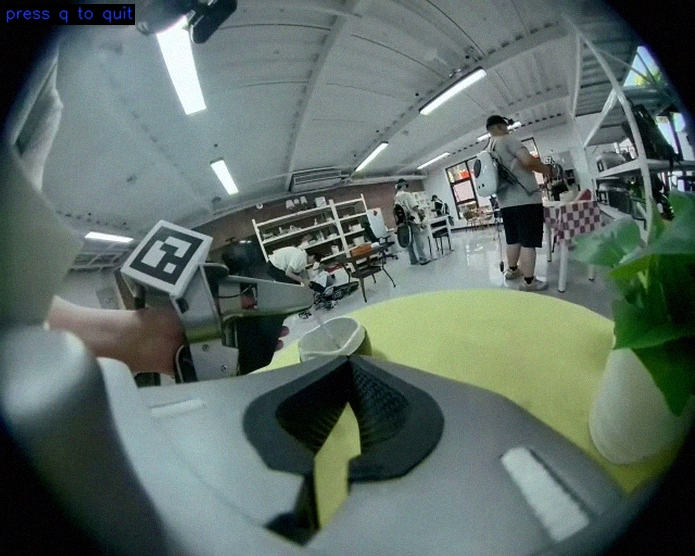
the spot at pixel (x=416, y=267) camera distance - 9.0 ft
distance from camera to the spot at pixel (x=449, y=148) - 10.6 ft
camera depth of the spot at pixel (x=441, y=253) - 9.8 ft
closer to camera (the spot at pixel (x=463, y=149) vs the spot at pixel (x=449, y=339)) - the spot at pixel (x=449, y=339)
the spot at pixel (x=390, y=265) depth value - 11.2 ft
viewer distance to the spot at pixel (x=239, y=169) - 7.7 ft
